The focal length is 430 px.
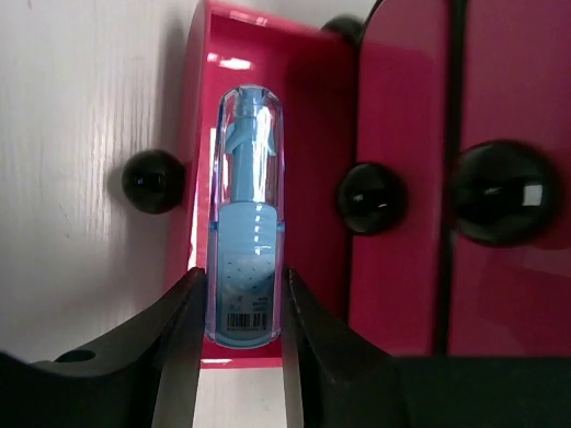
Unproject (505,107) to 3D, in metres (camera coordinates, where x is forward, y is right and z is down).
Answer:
(0.135, 0.067, -0.032)

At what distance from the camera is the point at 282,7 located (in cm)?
26.4

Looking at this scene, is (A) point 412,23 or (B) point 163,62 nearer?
(A) point 412,23

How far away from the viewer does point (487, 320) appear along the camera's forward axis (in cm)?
13.7

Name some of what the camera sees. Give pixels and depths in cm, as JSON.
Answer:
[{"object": "pulled-out pink-red bottom drawer", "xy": [191, 180], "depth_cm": 18.8}, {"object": "light blue capsule", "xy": [248, 214], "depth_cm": 14.2}]

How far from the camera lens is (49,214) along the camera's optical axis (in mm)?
204

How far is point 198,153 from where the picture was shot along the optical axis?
0.191m

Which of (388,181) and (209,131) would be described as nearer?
(388,181)

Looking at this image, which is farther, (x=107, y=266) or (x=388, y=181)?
(x=107, y=266)

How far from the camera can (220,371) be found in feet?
0.809

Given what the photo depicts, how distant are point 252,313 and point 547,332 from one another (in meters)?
0.084

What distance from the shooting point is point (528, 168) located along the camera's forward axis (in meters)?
0.116

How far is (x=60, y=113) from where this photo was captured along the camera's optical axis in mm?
207

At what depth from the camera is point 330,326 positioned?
93mm

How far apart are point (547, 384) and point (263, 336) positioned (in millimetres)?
107

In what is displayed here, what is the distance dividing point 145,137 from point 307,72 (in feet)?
0.323

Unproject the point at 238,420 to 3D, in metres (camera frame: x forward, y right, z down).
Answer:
(0.252, -0.028, 0.125)

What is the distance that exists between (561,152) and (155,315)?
4.53 inches
